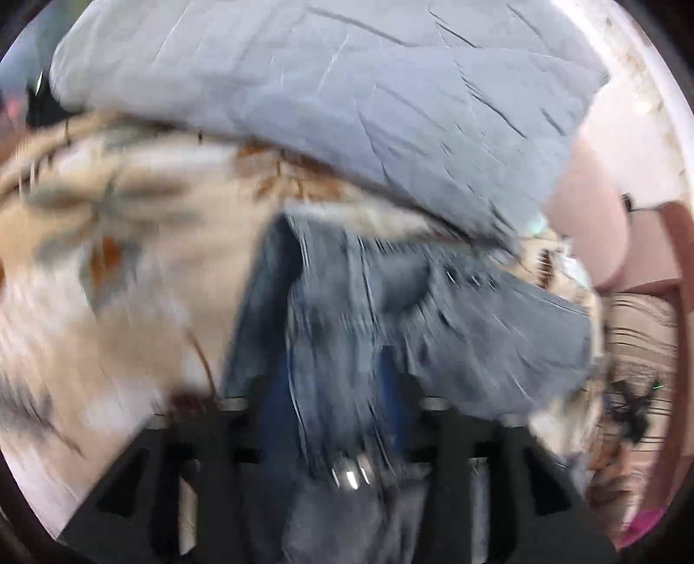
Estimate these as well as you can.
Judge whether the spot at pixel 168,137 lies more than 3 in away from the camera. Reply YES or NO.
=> YES
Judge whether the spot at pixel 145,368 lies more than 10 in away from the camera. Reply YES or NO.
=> NO
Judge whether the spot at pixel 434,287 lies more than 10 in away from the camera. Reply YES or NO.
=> NO
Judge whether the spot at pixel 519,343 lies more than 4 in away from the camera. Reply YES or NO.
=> YES
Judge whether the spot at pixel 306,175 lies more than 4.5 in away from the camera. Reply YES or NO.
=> YES
